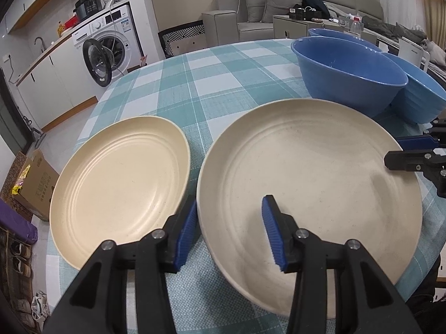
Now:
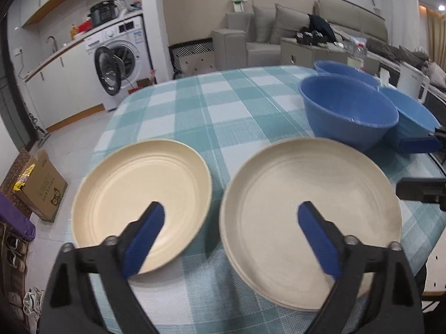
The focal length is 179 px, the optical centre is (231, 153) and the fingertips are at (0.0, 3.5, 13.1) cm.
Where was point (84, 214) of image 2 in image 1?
[62, 206]
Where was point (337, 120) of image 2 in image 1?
[338, 76]
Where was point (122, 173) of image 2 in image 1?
[100, 158]
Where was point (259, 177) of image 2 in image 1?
[247, 144]
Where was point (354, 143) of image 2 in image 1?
[360, 106]
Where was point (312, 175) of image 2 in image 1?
[313, 142]
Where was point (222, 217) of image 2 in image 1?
[198, 196]
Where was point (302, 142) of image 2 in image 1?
[298, 102]
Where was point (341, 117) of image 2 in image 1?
[342, 73]
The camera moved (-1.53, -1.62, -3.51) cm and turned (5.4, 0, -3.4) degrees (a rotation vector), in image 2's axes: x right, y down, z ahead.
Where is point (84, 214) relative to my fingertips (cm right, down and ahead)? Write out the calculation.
In image 1: (62, 206)
Lens distortion: too large to triangulate
Depth ≈ 16.9 cm
Right of the camera ≈ -19.8 cm
Down from the camera ≈ 8.3 cm
From the fingertips = (right, down, depth) − fingertips = (-19.8, 8.3, 16.9) − (0.0, 3.5, 13.1) = (-19.8, 4.8, 3.8) cm
Between the fingers? no
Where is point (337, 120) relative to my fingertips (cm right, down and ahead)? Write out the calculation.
In image 1: (338, 76)
Lens distortion: too large to triangulate
Depth ≈ 18.0 cm
Right of the camera ≈ 12.3 cm
Down from the camera ≈ -3.8 cm
From the fingertips = (right, down, depth) − fingertips = (12.3, -3.8, 18.0) − (0.0, 3.5, 13.1) = (12.3, -7.3, 4.9) cm
Between the fingers? no
